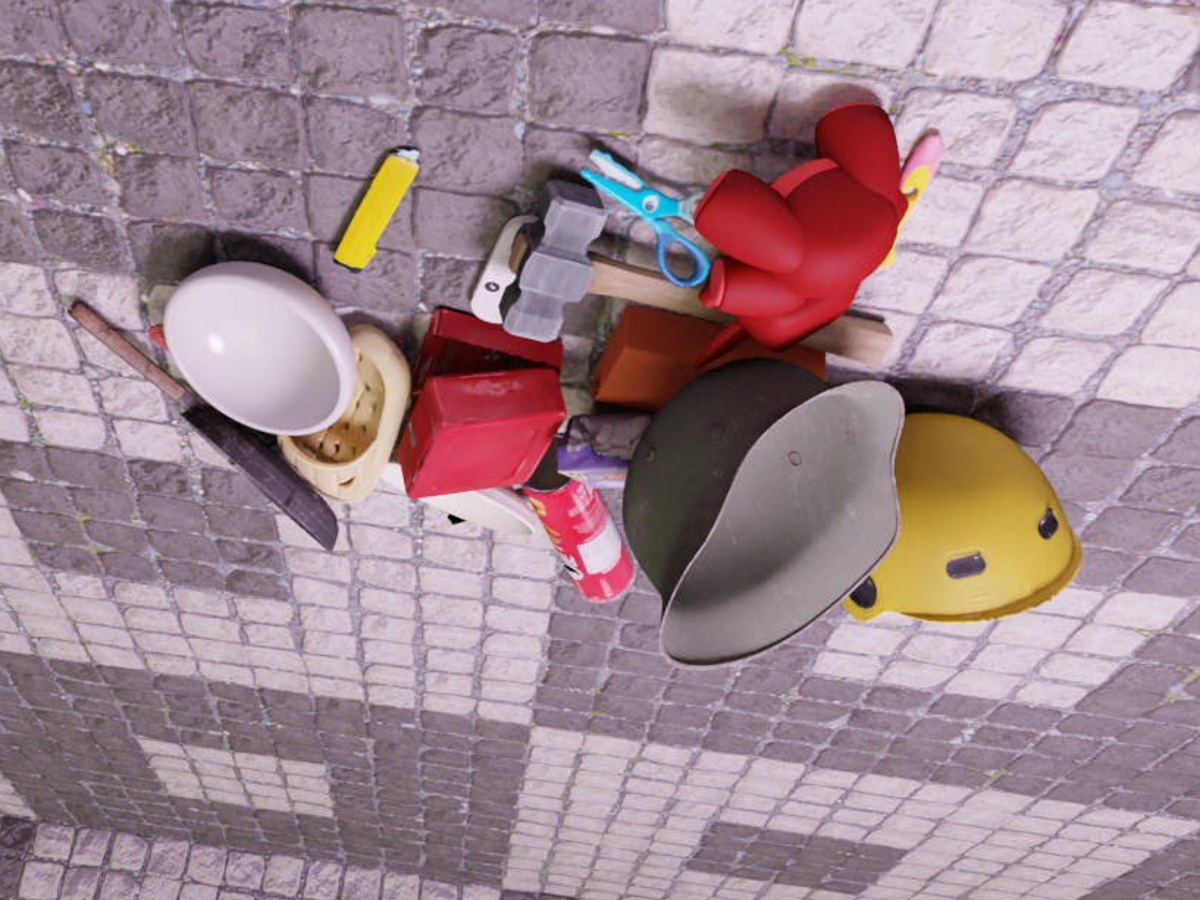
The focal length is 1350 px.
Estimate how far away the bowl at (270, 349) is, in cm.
116.9
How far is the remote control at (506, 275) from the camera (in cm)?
110.6
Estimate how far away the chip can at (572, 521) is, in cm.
138.8
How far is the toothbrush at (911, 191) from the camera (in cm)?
97.7
